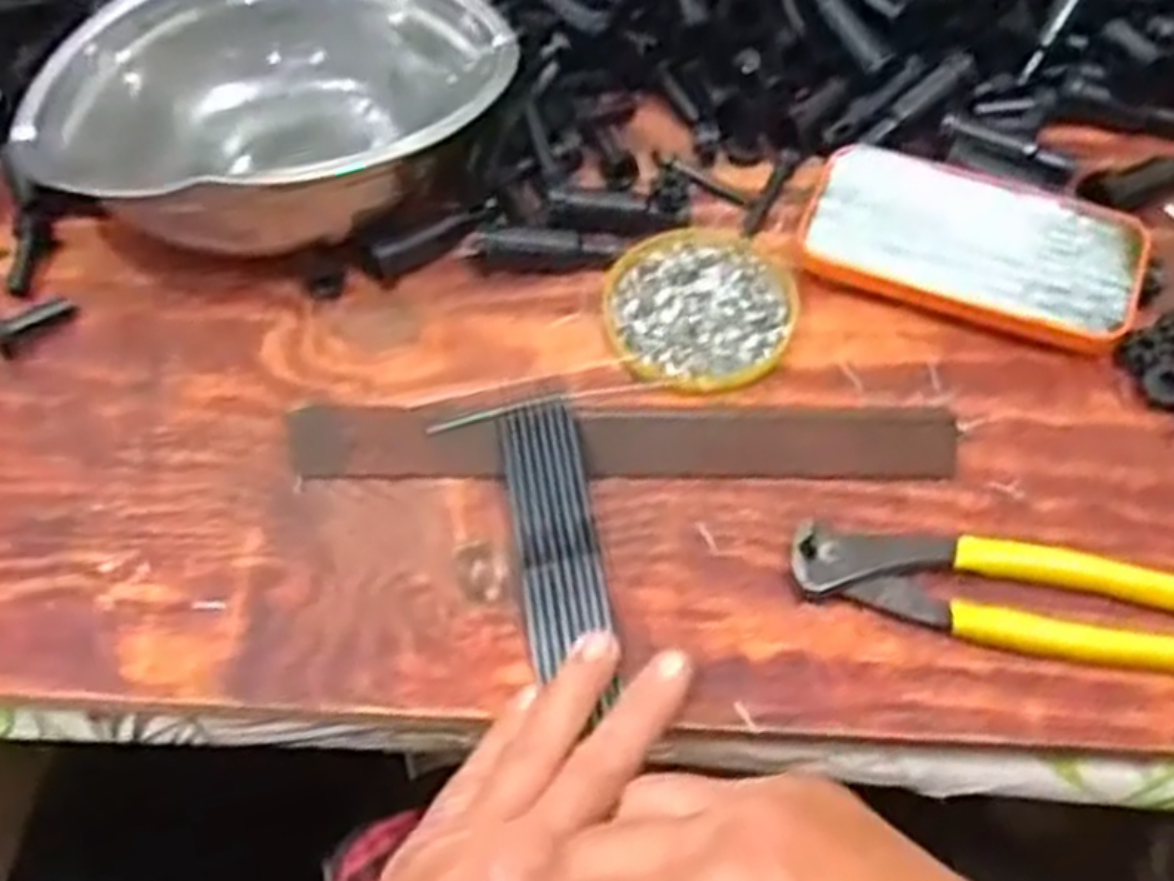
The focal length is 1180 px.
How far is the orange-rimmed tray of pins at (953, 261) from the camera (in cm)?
52.1
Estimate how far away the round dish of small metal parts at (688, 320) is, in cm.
52.1
